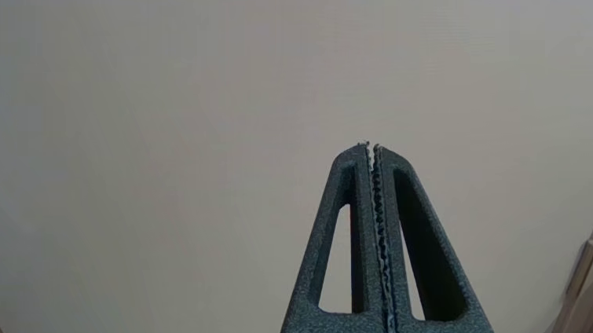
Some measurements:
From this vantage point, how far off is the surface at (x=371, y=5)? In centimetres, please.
54.6 cm
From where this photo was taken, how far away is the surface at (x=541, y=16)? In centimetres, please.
55.1 cm
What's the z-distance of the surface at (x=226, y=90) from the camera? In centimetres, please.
59.8 cm
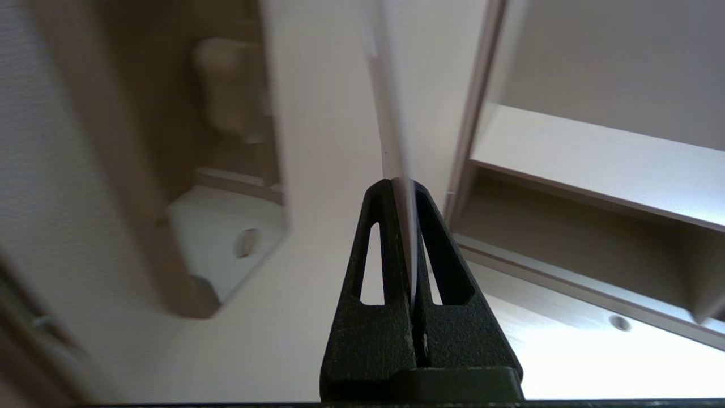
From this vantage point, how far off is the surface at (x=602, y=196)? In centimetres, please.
100.2 cm
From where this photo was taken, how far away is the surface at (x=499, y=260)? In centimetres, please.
127.3 cm
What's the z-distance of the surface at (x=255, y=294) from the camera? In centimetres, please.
27.1 cm
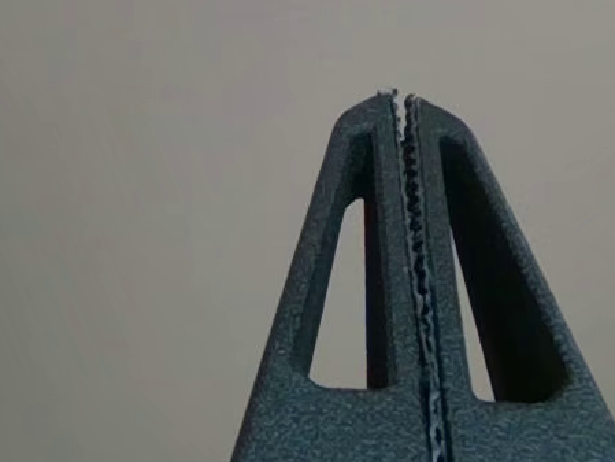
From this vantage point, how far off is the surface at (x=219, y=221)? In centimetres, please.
70.4 cm
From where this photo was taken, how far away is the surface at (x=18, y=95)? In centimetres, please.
62.1 cm
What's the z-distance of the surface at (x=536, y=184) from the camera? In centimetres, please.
69.8 cm
